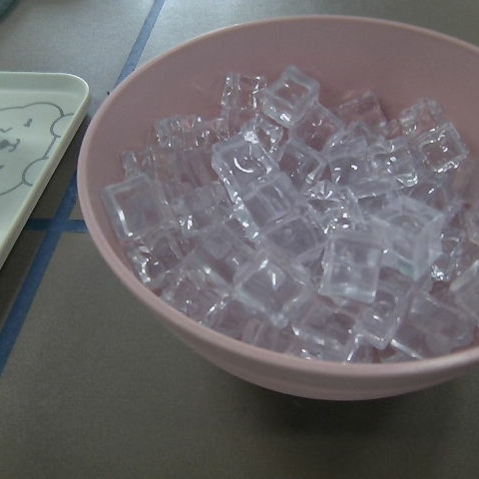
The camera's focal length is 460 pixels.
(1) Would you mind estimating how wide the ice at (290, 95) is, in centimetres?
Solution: 3.1
